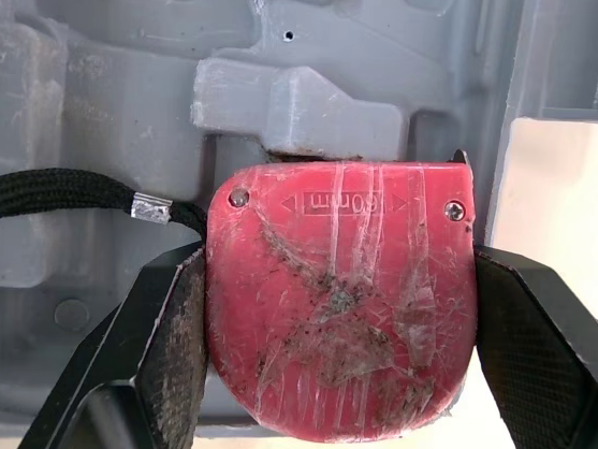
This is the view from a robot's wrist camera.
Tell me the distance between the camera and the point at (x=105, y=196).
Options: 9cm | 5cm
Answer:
9cm
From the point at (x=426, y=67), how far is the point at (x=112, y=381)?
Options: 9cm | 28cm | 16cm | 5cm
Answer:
9cm
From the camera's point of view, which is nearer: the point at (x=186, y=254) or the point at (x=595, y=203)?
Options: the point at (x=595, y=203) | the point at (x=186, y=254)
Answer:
the point at (x=186, y=254)
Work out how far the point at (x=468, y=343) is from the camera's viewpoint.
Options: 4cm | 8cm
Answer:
8cm
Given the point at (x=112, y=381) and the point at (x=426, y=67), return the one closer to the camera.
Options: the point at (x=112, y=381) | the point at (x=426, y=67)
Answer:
the point at (x=112, y=381)
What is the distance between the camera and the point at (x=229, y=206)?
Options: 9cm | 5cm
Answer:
9cm
